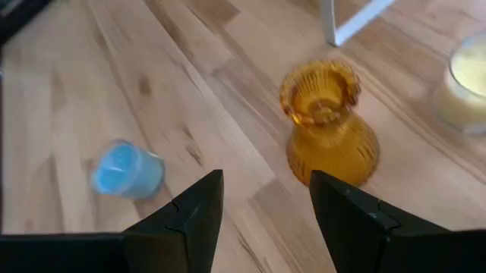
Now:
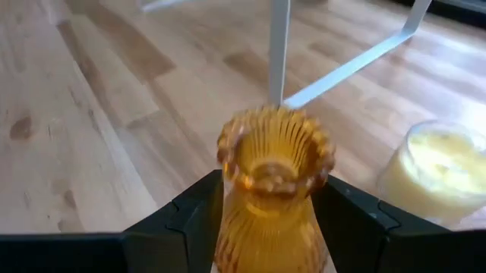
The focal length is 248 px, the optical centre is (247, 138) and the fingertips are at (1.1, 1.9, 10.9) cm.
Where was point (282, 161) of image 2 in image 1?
[325, 97]
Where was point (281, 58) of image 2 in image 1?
out of view
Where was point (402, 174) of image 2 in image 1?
[448, 91]
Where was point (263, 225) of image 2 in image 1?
[320, 143]
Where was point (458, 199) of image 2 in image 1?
out of view
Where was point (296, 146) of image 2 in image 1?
[332, 84]
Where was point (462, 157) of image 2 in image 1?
out of view
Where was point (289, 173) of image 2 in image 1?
[333, 103]
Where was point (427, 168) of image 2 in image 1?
[470, 84]
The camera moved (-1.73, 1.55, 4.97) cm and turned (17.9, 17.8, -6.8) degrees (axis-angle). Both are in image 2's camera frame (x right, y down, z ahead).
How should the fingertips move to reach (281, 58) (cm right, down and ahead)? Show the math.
Same point in image 1: out of view, so can't triangulate
Estimated depth ≈ 17.2 cm
Right of the camera = (x - centre x) * depth / focal length = (281 - 247) * 17.2 / 248 = 2.4 cm
Down from the camera = (y - centre y) * depth / focal length = (58 - 138) * 17.2 / 248 = -5.5 cm
From the fingertips = (right, down, depth) - fingertips = (2.4, -5.5, 17.2) - (1.1, 1.9, 10.9) = (1.3, -7.4, 6.3) cm
Would the fingertips close on that exact spot? no
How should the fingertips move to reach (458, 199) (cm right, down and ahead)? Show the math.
Same point in image 1: out of view, so can't triangulate
Estimated depth ≈ 12.6 cm
Right of the camera = (x - centre x) * depth / focal length = (458 - 247) * 12.6 / 248 = 10.7 cm
Down from the camera = (y - centre y) * depth / focal length = (199 - 138) * 12.6 / 248 = 3.1 cm
From the fingertips = (right, down, depth) - fingertips = (10.7, 3.1, 12.6) - (1.1, 1.9, 10.9) = (9.6, 1.2, 1.7) cm
Would the fingertips close on that exact spot? no
